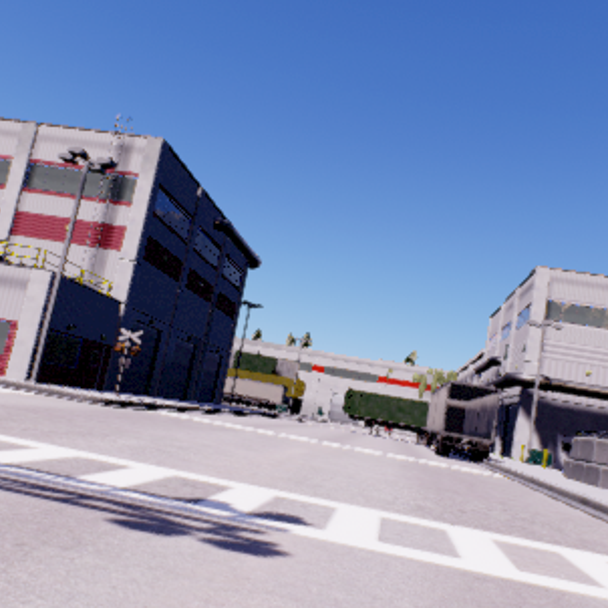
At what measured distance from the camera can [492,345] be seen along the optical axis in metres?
70.4

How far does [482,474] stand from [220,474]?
1656 centimetres

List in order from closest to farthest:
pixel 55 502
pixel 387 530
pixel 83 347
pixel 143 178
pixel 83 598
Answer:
pixel 83 598
pixel 55 502
pixel 387 530
pixel 83 347
pixel 143 178

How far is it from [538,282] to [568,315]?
11.0 feet

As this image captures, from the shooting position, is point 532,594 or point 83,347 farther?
point 83,347

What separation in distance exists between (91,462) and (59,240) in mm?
31984

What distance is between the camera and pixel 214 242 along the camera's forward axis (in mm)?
51187

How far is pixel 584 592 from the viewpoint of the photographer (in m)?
5.79

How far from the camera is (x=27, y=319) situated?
2840 centimetres

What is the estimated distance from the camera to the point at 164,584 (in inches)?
153

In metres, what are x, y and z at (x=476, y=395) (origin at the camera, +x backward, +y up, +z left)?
(-40.25, -5.79, -10.87)

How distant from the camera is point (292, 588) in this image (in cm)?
427

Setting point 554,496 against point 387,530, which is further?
point 554,496

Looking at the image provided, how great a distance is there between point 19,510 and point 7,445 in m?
3.97

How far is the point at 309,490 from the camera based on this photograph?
31.9 ft

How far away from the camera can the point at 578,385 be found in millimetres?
46471

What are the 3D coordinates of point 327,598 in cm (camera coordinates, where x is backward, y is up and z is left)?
(-418, -192, -16)

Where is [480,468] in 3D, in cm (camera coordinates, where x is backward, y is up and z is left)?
(-2887, -743, -799)

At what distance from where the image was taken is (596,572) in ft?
22.8

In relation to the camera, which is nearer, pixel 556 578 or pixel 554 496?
pixel 556 578

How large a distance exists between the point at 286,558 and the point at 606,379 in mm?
48521

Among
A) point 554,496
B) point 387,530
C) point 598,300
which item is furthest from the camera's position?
point 598,300

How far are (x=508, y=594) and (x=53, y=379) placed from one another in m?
28.7
